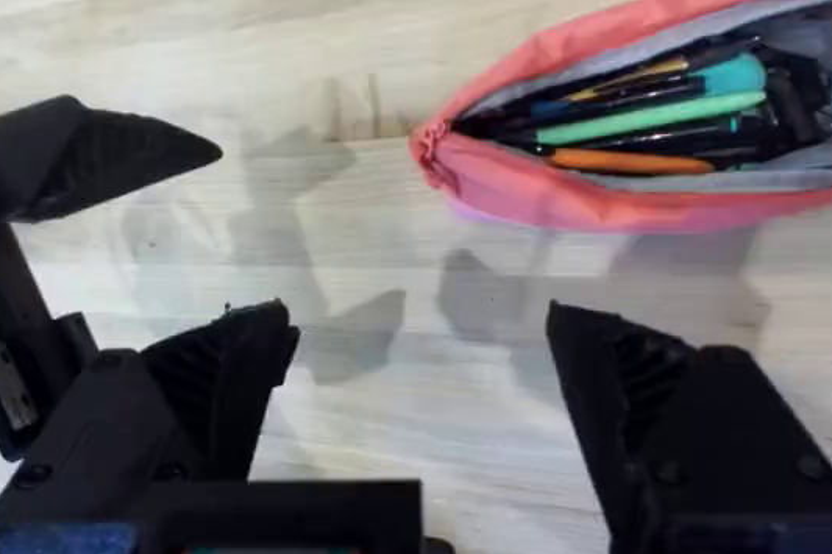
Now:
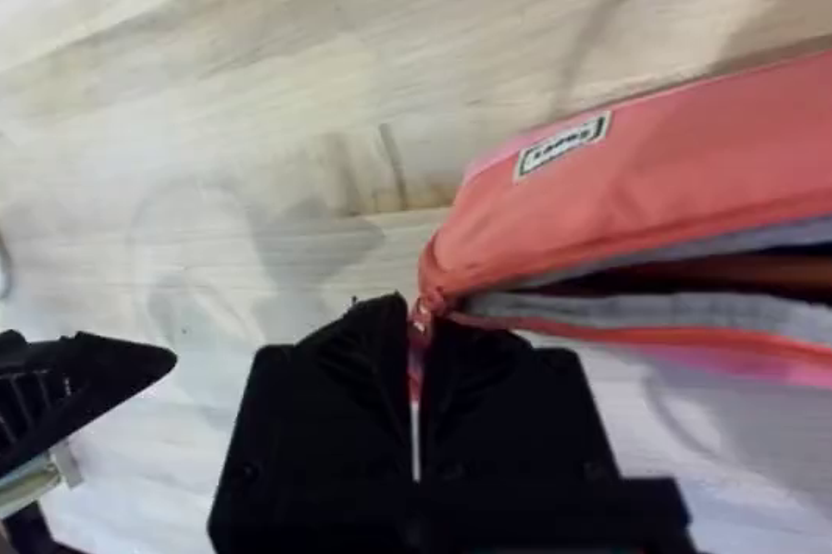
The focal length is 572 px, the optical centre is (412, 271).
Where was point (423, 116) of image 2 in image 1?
[403, 69]
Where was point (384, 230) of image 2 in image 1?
[357, 153]
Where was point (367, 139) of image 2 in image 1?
[357, 84]
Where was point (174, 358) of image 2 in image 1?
[222, 149]
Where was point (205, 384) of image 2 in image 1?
[160, 295]
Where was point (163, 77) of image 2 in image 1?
[194, 25]
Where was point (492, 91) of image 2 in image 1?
[455, 55]
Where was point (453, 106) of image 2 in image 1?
[426, 64]
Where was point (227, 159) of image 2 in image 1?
[235, 94]
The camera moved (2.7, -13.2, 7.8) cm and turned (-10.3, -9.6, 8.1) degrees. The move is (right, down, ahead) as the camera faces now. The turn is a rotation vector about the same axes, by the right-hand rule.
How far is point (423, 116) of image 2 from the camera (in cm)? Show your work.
Match in image 1: (403, 69)
Lens distortion: small
With the camera's turn undone = (403, 69) rotated by (10.3, 9.6, -8.1) degrees = (464, -61)
Parallax in y = -61 - 116 = -177 px
Pixels from centre = -61 - 271 = -332 px
Depth = (focal length × move down - pixels from centre × move ahead) / parallax = (572 × (-13.2) - (-332) × 7.8) / (-177) = (-7550.4 - (-2589.6)) / (-177) = -4960.8 / (-177) = 28.0 cm
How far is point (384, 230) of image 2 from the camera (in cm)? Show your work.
Match in image 1: (357, 153)
Lens distortion: small
With the camera's turn undone = (357, 153) rotated by (10.3, 9.6, -8.1) degrees = (428, 44)
Parallax in y = 44 - 230 = -186 px
Pixels from centre = 44 - 271 = -227 px
Depth = (focal length × move down - pixels from centre × move ahead) / parallax = (572 × (-13.2) - (-227) × 7.8) / (-186) = (-7550.4 - (-1770.6)) / (-186) = -5779.8 / (-186) = 31.1 cm
